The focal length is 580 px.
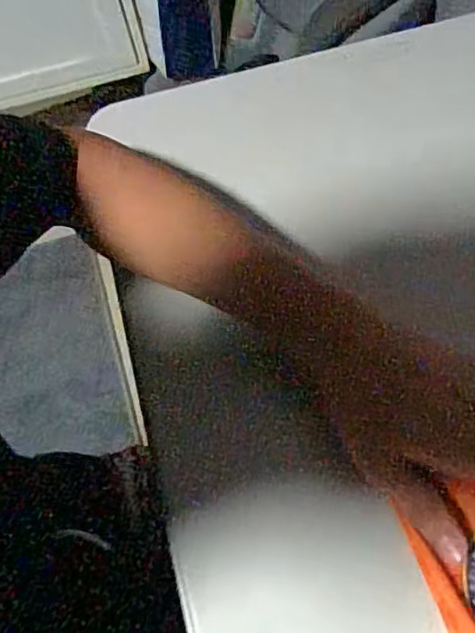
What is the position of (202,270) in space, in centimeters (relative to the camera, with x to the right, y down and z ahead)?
(-2.3, -3.6, 41.8)

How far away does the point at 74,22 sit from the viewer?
1115mm

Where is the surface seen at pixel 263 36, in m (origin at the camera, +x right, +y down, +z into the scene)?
(0.060, -0.631, 1.234)

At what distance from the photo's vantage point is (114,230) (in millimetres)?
408

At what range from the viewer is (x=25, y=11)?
109.1 cm

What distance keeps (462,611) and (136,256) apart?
0.959 feet

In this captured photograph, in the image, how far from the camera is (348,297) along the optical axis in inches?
15.94

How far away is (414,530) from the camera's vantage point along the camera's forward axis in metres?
0.330

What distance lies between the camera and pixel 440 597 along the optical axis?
31.6cm

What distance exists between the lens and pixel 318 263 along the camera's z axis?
0.410 metres

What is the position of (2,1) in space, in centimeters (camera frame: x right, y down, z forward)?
(-43.5, -59.4, 107.2)

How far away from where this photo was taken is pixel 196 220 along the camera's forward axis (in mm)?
406

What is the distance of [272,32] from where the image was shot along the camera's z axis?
121.9 centimetres

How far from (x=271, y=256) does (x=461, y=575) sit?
0.225m

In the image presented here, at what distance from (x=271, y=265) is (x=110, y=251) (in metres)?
0.114

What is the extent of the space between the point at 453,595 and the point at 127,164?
1.079ft
